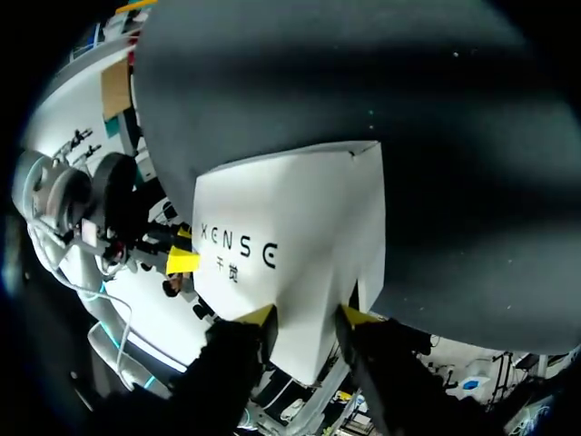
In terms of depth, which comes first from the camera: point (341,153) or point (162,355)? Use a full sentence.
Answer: Comparing point (341,153) and point (162,355), the smaller distance from the camera belongs to point (341,153).
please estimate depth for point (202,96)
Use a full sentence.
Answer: The camera is separated from point (202,96) by 17.0 centimeters.
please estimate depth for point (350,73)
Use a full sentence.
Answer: Looking through the camera, point (350,73) is about 8.7 centimeters away.
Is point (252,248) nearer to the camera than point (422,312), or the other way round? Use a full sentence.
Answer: Of point (422,312) and point (252,248), the one in front from the camera's view is point (252,248).
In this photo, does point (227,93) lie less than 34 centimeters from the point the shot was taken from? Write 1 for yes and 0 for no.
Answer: 1
